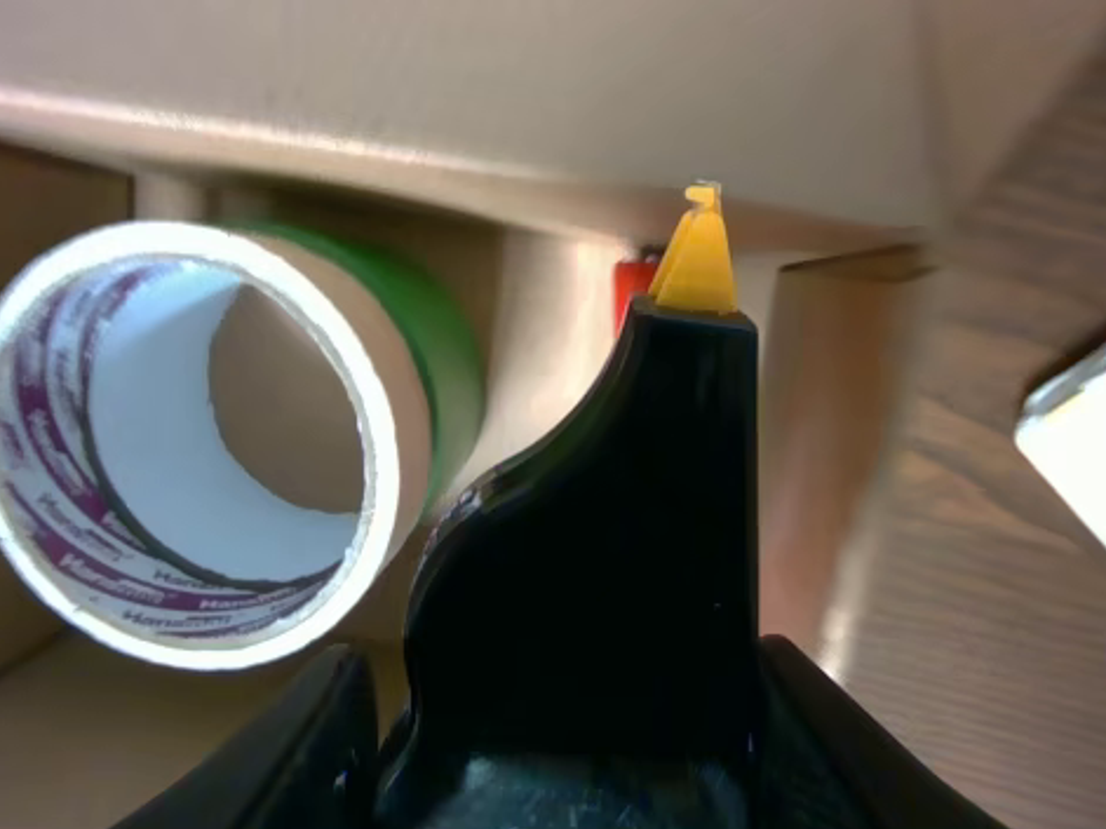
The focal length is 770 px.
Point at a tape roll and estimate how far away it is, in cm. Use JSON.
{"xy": [205, 574], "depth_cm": 17.7}
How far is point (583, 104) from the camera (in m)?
0.122
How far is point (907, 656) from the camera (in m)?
0.224
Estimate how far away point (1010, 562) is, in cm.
21.6
